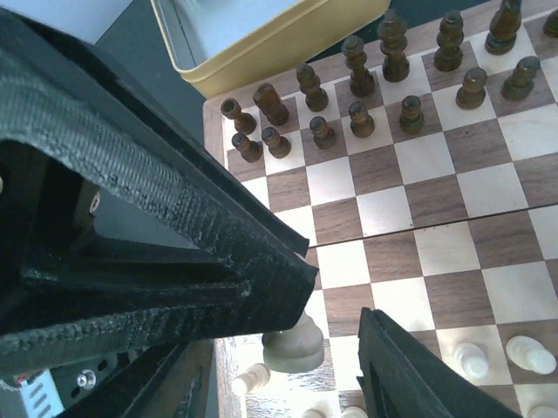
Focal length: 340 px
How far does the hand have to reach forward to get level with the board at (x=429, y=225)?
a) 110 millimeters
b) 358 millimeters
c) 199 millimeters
a
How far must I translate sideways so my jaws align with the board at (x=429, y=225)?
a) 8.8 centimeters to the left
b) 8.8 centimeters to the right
b
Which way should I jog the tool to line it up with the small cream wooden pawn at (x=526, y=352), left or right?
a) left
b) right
b
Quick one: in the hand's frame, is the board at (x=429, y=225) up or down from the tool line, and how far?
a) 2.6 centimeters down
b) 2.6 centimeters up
a
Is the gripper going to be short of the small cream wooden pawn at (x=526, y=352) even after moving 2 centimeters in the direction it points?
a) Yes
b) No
a
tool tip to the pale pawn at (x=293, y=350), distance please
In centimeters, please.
1.4 centimeters
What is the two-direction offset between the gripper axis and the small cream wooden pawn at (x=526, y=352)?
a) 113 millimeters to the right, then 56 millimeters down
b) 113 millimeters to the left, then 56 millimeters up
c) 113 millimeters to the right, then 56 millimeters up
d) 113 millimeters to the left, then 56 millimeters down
a
